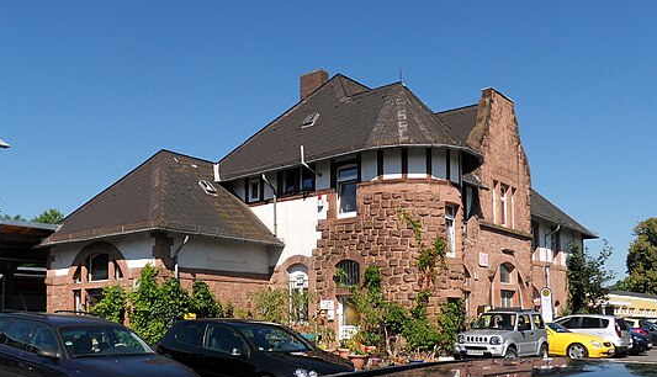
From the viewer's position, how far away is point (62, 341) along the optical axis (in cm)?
1124

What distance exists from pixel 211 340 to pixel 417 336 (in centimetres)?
991

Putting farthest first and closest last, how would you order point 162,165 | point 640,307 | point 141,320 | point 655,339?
point 640,307 → point 655,339 → point 162,165 → point 141,320

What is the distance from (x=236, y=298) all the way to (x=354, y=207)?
499 centimetres

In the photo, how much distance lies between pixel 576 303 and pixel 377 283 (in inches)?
743

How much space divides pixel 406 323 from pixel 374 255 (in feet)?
7.85

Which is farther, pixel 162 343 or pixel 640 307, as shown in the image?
pixel 640 307

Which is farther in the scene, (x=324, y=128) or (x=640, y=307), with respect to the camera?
(x=640, y=307)

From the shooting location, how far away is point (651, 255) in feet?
236

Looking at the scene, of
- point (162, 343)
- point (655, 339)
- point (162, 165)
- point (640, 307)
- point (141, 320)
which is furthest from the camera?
point (640, 307)

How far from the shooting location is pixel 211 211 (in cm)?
2485

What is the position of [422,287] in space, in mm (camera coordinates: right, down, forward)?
(2854, 3022, 22245)

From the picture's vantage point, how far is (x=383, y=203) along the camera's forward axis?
22.8m

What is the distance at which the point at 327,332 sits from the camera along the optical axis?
23.4 m

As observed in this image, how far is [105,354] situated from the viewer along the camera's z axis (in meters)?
11.4

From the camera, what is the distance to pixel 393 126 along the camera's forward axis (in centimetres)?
2352

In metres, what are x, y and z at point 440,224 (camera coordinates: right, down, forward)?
(3.51, 1.14, 22.84)

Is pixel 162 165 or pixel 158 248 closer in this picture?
pixel 158 248

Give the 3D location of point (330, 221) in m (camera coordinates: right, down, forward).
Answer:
(0.08, 1.09, 24.29)

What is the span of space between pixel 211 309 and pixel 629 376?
20.7 meters

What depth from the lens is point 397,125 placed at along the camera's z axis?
23.5 meters

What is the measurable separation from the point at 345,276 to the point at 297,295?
1.98 m

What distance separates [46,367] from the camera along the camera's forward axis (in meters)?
11.0
